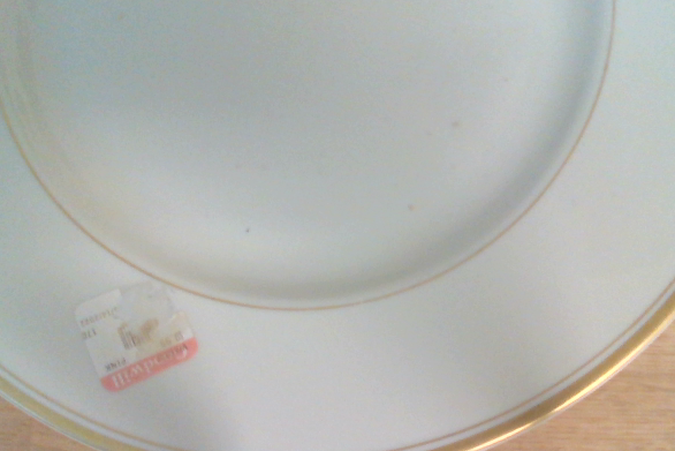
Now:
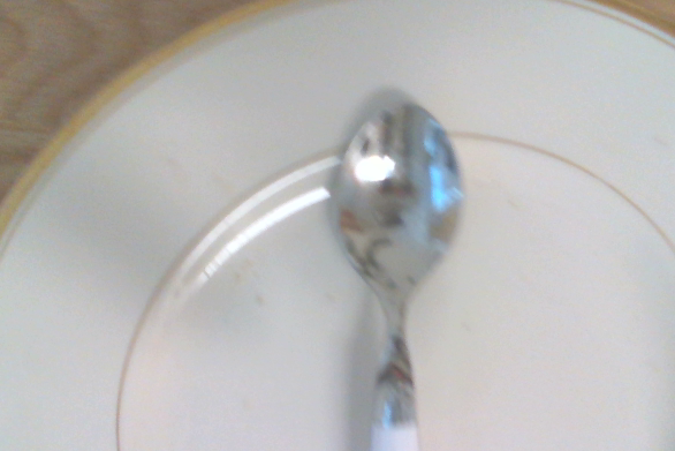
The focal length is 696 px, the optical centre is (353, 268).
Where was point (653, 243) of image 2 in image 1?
out of view
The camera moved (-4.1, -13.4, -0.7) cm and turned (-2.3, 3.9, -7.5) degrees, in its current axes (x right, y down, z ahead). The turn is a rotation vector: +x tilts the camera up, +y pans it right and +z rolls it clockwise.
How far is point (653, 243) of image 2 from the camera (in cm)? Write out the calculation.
Same point in image 1: out of view, so can't triangulate
Depth: about 18.8 cm
